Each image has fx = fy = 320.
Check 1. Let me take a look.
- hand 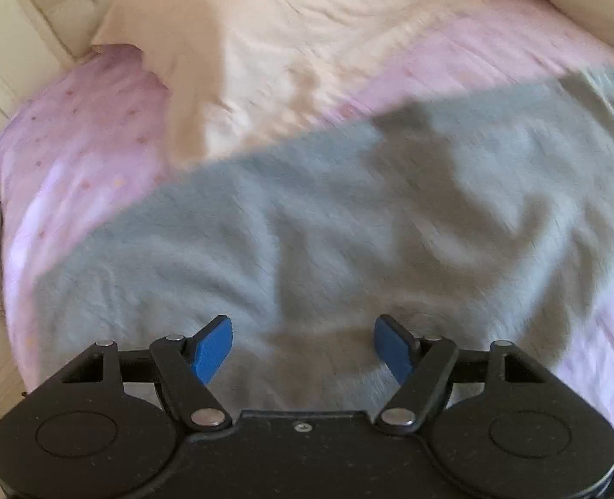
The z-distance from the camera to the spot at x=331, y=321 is 6.6in.
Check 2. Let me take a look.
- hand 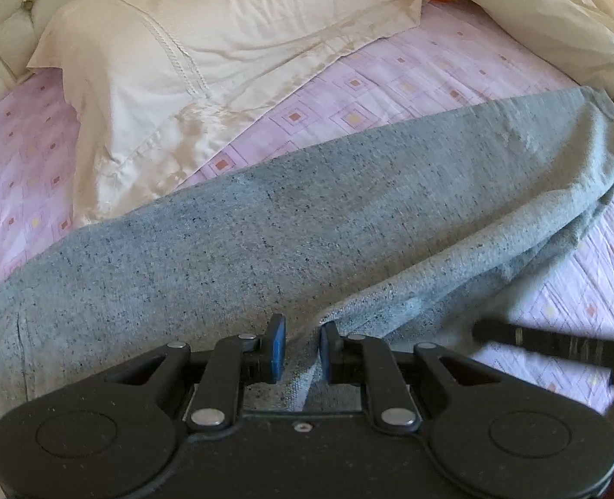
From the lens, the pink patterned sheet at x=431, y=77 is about 13.0in away.
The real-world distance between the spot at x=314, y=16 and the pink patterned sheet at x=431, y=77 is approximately 6.5in.
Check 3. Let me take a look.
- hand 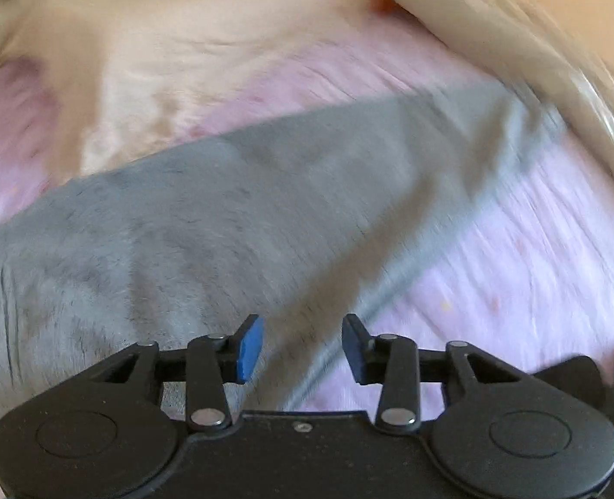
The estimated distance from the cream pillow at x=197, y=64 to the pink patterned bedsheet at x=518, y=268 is 17.4in.
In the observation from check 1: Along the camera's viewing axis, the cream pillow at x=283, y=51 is 10.6in out.
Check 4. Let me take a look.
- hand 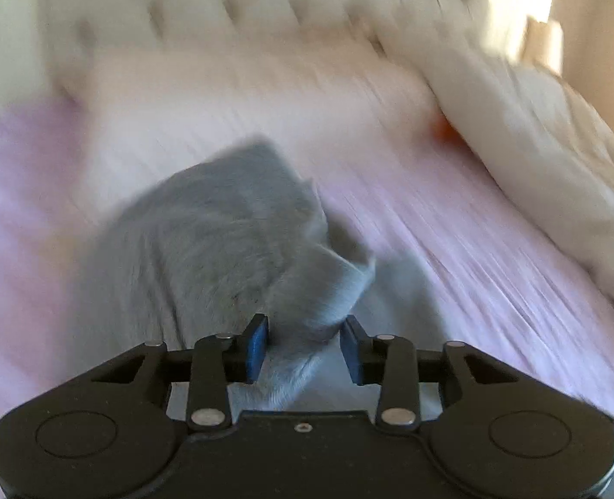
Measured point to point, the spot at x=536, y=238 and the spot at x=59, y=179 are 30.5in apart.
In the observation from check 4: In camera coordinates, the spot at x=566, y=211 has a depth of 15.6in.
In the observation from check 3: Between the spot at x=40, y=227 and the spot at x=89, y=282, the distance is 3.3in.
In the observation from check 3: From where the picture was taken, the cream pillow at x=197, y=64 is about 13.6in away.
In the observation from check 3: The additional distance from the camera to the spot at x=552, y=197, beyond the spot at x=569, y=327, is 3.6in.
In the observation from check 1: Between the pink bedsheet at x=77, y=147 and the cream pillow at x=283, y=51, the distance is 12.2in.
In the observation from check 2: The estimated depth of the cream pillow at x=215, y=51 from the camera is 11.2in.
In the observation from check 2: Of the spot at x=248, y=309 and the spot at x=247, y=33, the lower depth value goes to the spot at x=248, y=309.
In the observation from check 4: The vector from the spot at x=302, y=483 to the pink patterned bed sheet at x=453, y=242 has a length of 15.8in.
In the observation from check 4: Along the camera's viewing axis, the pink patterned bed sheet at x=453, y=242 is 15.5in out.
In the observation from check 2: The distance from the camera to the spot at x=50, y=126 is 14.2in.
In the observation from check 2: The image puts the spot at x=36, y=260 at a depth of 8.4in.
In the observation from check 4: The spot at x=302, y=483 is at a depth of 1.8in.
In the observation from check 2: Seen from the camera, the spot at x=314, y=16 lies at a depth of 13.1in.
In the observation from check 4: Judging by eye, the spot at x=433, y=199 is 17.9in from the camera.
